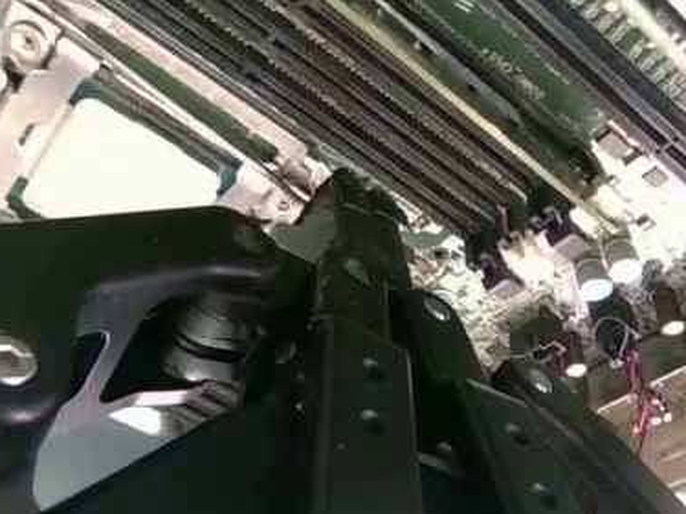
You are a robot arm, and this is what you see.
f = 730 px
extra camera distance the point at x=314, y=155 compared to the point at x=224, y=344: 7 cm
direct distance the point at x=129, y=83–the point at x=188, y=270: 8 cm
distance camera to the point at x=188, y=270: 10 cm
